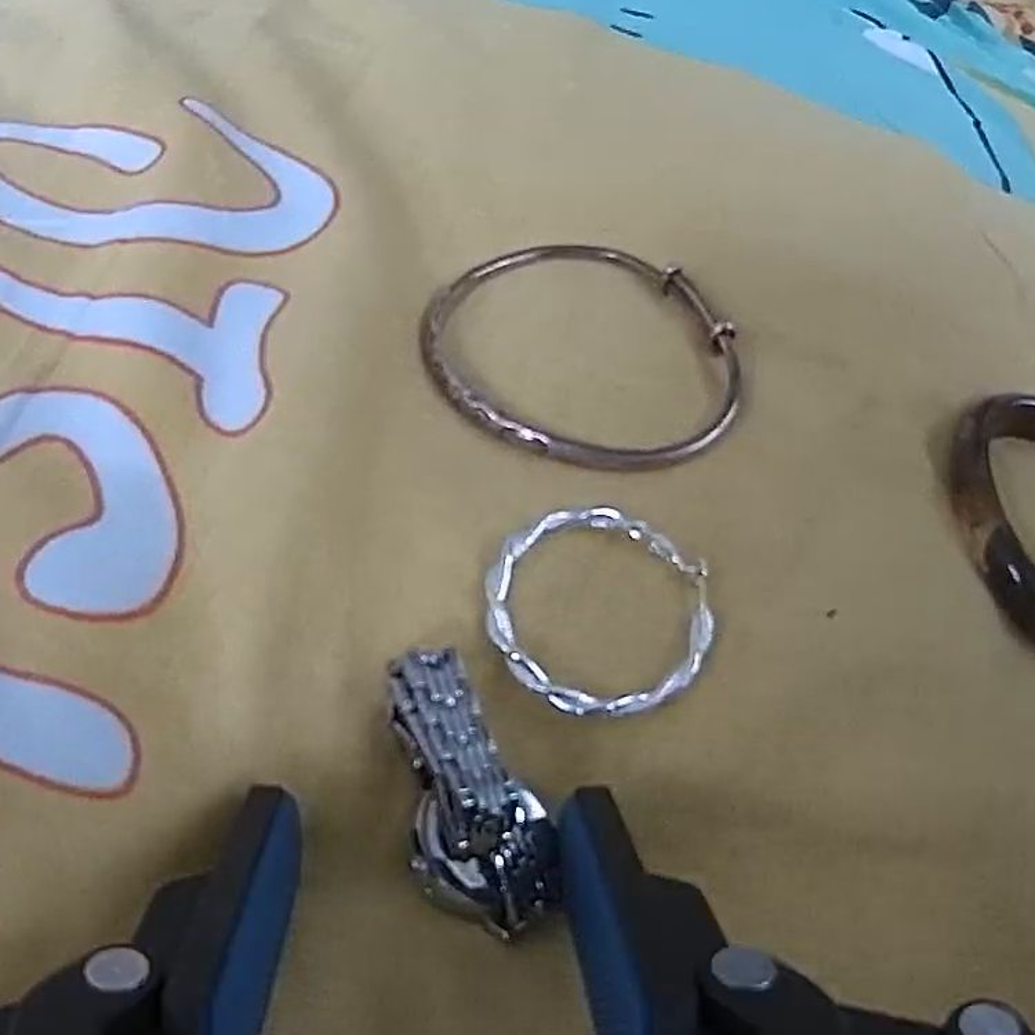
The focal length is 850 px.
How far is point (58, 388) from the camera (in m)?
0.141
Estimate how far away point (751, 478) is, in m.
0.157
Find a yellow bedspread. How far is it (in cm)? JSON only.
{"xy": [164, 2], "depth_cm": 23.6}
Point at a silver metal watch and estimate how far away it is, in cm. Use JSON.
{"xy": [472, 807], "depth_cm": 11.1}
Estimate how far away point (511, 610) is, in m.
0.137
